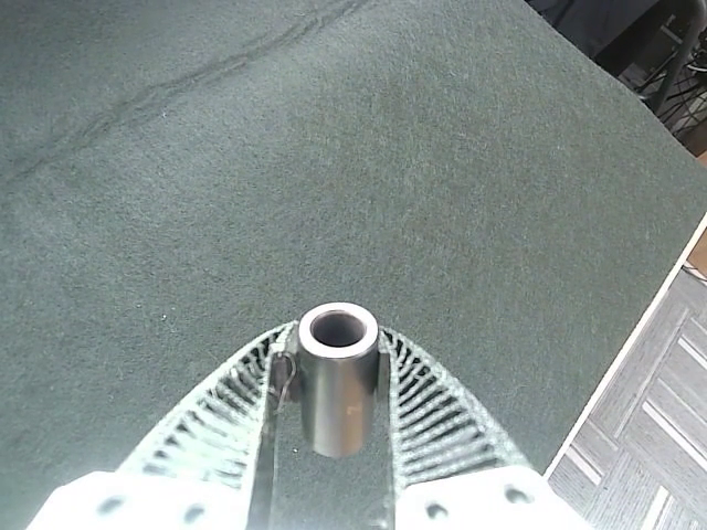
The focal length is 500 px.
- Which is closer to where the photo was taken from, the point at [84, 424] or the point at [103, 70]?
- the point at [84, 424]
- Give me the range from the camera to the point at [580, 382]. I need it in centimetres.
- approximately 29.0 centimetres
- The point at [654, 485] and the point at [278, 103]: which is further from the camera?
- the point at [654, 485]
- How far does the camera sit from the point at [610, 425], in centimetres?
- approximately 107.5 centimetres
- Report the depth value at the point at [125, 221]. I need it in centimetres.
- approximately 25.6 centimetres
